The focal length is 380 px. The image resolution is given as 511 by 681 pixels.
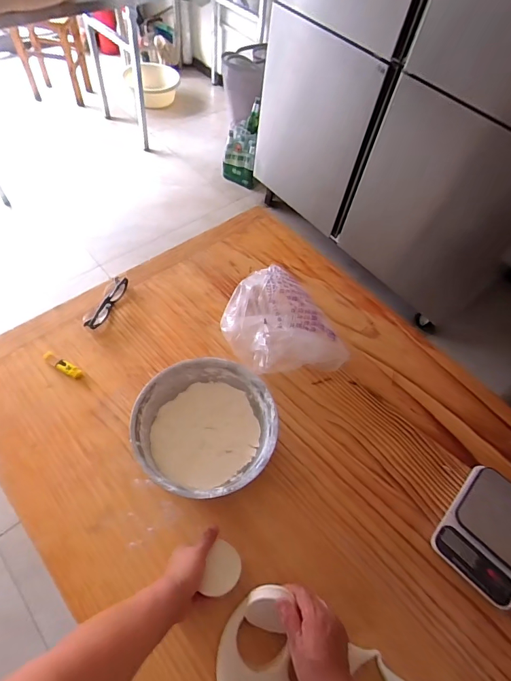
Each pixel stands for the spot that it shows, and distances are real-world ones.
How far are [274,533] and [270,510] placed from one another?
3.6cm

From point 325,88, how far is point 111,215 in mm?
1363

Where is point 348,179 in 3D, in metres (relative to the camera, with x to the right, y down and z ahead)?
(0.375, -0.653, 1.543)

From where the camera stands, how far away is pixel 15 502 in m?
0.614

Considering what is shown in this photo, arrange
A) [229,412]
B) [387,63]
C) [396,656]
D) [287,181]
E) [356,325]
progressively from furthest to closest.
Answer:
[287,181], [387,63], [356,325], [229,412], [396,656]

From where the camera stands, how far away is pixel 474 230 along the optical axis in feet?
5.469

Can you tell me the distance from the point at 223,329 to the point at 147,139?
213.4 centimetres

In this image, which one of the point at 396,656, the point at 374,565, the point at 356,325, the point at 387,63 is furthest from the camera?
the point at 387,63

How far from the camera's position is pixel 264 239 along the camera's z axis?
1025 millimetres

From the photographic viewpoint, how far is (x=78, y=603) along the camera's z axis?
552mm

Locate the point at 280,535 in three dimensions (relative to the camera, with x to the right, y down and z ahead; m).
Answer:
(0.041, 0.315, 0.618)

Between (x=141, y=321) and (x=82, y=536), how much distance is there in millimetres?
429

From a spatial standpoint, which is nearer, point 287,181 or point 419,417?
point 419,417

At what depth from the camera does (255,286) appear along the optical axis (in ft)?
2.581

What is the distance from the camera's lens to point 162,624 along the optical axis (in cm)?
45.3

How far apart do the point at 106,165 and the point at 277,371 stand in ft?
7.170

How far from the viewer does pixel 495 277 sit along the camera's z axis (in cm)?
156.1

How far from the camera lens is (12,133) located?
2236 mm

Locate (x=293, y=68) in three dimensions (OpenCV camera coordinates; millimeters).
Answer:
(152, -1096, 1536)

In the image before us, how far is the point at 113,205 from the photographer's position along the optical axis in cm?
224.7

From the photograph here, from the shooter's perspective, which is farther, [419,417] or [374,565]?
[419,417]

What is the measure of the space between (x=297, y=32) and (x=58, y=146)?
1.633 m
